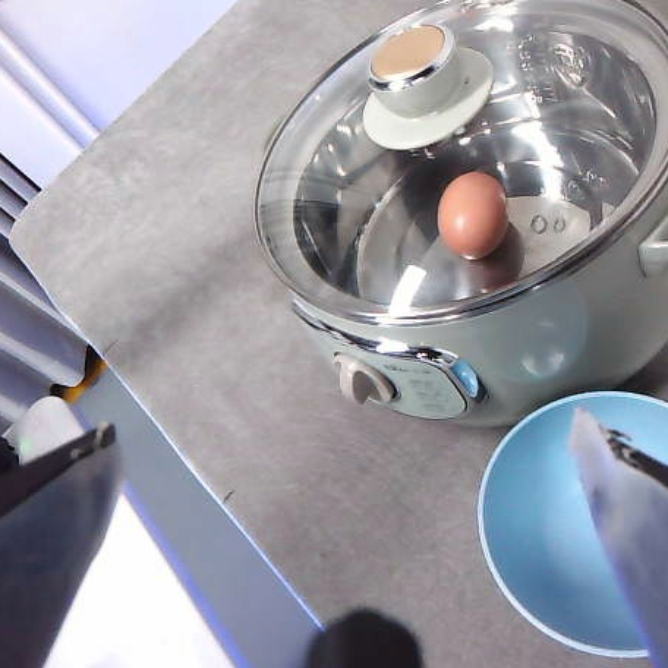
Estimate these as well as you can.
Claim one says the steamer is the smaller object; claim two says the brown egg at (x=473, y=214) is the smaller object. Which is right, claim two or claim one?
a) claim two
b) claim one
a
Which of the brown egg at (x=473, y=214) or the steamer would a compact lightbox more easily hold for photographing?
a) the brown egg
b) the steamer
a
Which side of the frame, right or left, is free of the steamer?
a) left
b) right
a
